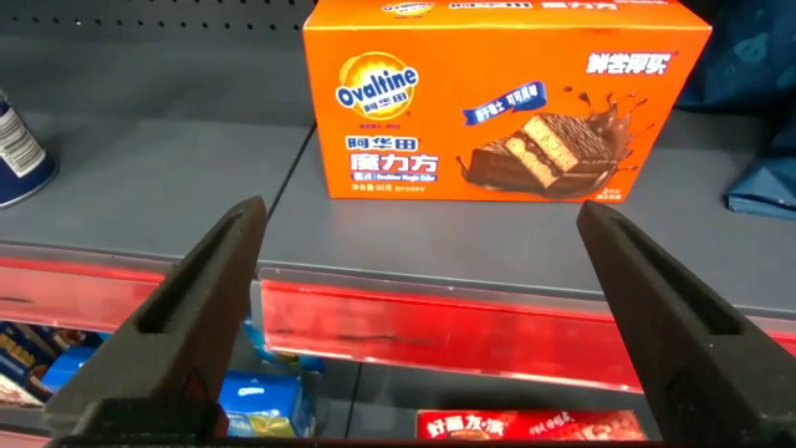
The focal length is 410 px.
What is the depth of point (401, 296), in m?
0.203
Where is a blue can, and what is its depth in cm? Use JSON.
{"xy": [29, 167], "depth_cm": 25.0}
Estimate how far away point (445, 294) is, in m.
0.199
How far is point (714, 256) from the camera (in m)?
0.210
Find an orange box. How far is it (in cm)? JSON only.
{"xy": [490, 100], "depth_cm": 19.9}
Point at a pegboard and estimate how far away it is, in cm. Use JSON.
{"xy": [258, 23], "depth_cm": 42.0}
